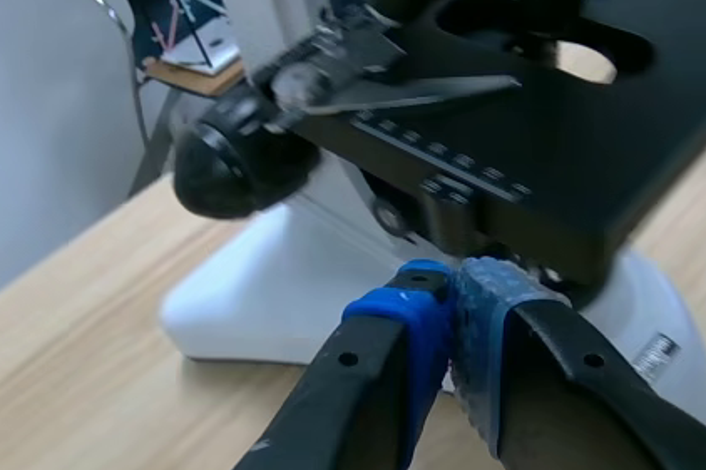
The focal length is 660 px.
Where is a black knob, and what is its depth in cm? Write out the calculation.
Pixel: (235, 168)
Endpoints: (195, 125), (277, 201)
Span in the image = √((277 - 195)² + (201 - 125)²) = 112 px
True span ≈ 4.7 cm
Distance from the camera = focal length · true span / span in the image = 660 · 4.7 / 112 = 27.7 cm
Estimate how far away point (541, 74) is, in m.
0.20
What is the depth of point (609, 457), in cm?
8.1
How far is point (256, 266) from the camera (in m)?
0.35
